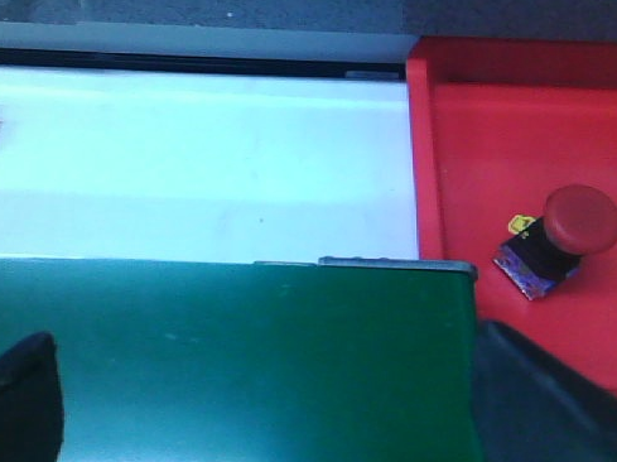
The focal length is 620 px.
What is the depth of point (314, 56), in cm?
45.2
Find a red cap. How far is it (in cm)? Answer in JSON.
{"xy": [582, 219], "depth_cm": 30.9}
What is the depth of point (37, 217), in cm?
40.3
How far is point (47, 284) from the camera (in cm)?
31.1
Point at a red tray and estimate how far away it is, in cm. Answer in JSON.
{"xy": [520, 119], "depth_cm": 43.4}
